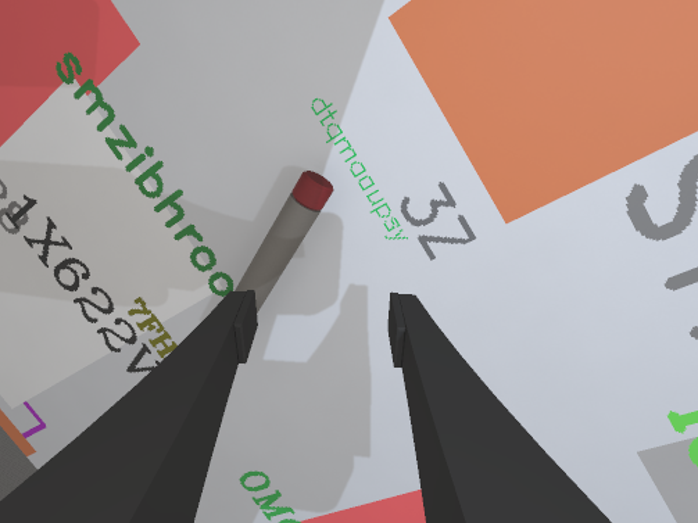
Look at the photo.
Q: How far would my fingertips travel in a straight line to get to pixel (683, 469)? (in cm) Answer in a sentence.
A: Distance from the claw tips to pixel (683, 469) is estimated at 15.7 cm.
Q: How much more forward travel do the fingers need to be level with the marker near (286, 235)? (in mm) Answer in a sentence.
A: The gripper's remaining advance to be level with the marker near (286, 235) is 37 mm.
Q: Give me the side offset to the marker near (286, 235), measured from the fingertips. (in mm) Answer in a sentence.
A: The lateral offset of the marker near (286, 235) from the gripper fingertips is 15 mm left.
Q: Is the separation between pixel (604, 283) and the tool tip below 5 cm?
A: nope
